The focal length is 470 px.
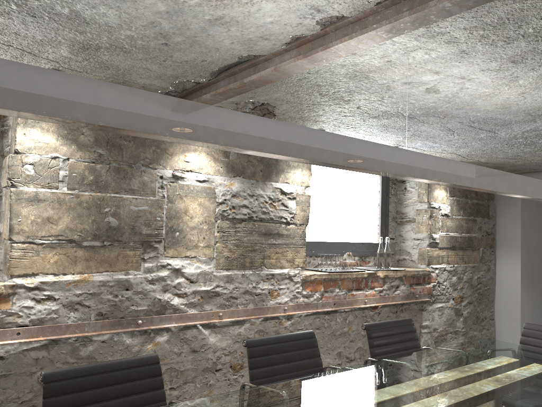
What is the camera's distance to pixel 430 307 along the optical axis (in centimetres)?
464

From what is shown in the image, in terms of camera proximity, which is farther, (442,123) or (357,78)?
(442,123)

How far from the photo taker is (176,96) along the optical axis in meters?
2.74

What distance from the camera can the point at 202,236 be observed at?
308 centimetres

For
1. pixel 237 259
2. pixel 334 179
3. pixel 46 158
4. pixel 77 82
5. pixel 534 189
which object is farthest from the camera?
pixel 334 179

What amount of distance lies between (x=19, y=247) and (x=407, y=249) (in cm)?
362

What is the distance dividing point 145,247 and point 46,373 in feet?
3.86

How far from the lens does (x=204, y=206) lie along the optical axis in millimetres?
3094

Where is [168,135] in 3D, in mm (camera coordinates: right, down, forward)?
(-280, -186, 1284)

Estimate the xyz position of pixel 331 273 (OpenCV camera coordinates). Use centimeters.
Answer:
(48, 56, 378)

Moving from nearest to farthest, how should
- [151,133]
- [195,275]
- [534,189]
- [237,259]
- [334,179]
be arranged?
[151,133], [534,189], [195,275], [237,259], [334,179]

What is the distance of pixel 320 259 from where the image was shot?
3910mm

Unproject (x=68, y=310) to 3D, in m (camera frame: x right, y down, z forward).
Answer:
(-1.10, 0.58, 2.55)

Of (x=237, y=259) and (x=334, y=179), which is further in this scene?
(x=334, y=179)

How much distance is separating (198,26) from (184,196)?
4.57 feet

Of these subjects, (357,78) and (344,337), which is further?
(344,337)

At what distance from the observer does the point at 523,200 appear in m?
5.33

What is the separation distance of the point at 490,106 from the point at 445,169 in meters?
0.86

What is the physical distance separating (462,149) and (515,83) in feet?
5.82

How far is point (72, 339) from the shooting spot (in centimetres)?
256

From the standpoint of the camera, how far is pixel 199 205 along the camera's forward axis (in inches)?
121

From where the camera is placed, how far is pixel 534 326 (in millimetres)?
3081

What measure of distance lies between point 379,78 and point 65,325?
207 cm
